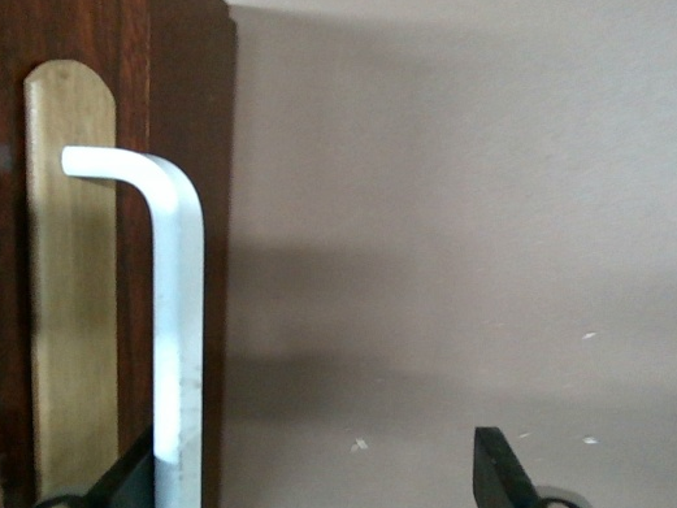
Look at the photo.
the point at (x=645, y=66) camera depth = 23.0 cm
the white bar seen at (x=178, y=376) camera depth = 12.8 cm
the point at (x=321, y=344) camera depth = 27.9 cm
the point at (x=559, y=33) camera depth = 23.7 cm
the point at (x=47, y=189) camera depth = 14.4 cm
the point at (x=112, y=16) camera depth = 16.0 cm
